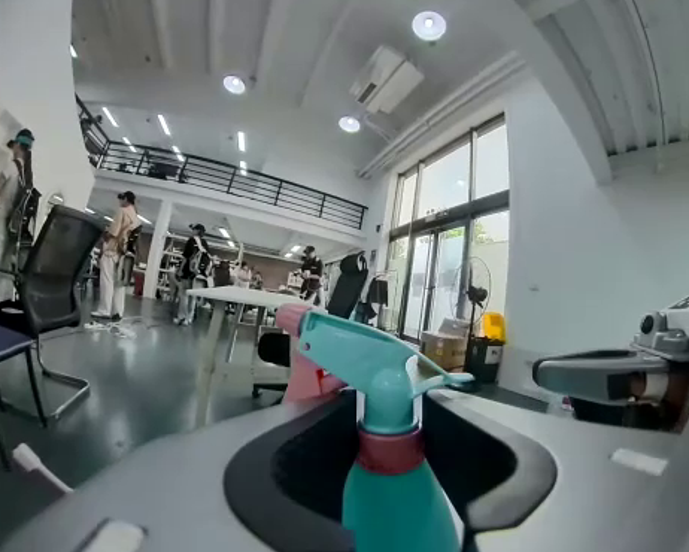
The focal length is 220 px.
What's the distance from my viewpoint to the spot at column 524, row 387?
approximately 1.78 meters
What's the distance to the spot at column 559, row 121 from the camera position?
approximately 1.78 meters
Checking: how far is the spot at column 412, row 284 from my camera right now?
approximately 4.71 meters
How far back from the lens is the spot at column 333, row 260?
approximately 7.41 meters
